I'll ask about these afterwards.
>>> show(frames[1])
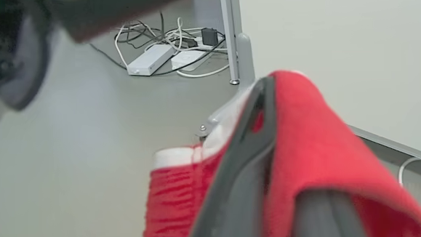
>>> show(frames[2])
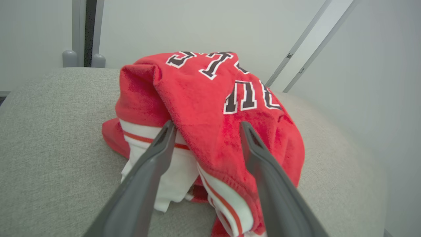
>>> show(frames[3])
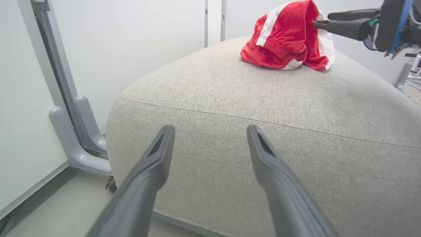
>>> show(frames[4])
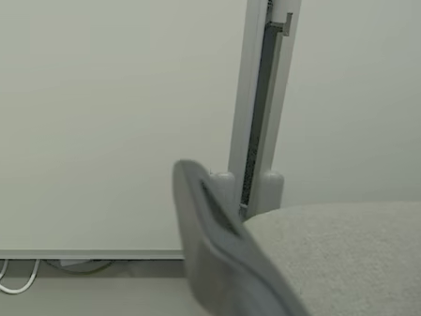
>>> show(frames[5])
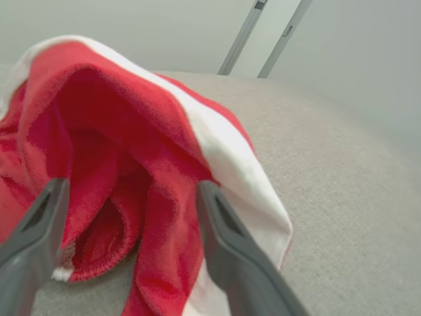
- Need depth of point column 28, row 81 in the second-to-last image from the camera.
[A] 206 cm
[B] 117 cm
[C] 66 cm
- C
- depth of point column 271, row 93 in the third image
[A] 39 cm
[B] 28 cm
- B
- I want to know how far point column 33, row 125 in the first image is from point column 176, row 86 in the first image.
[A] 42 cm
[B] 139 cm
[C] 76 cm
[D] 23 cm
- A
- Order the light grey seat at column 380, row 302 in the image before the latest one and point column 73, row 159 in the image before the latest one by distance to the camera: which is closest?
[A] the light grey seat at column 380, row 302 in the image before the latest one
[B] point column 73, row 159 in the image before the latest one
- A
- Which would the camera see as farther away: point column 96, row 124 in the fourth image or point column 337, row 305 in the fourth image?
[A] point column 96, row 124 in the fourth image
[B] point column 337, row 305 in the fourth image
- A
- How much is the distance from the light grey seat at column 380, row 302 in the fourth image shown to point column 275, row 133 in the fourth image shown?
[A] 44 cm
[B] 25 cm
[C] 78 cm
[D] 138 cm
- A
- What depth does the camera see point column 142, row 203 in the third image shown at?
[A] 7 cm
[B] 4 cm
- A
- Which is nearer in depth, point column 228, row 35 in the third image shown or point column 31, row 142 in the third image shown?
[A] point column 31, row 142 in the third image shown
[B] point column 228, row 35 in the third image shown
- A
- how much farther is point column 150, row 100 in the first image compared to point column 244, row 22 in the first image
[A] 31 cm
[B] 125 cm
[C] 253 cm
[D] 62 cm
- A
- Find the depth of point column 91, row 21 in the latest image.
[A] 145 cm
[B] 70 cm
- B
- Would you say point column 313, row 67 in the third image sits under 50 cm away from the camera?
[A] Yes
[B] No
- A
